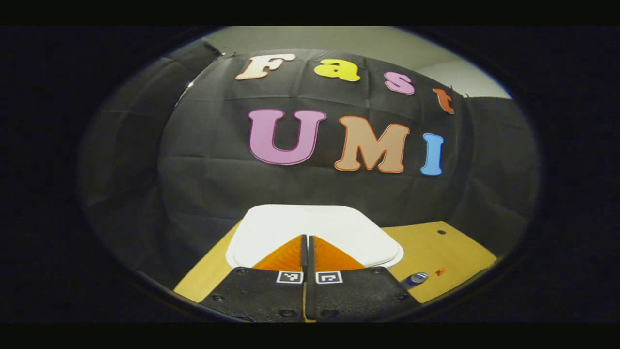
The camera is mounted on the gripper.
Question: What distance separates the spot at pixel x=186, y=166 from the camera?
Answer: 55.2 centimetres.

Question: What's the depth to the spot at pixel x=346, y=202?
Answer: 66.6 centimetres.

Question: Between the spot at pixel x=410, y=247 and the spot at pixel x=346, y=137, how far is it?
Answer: 62.0 centimetres.

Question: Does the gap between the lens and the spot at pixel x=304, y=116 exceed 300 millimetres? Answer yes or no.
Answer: Yes.

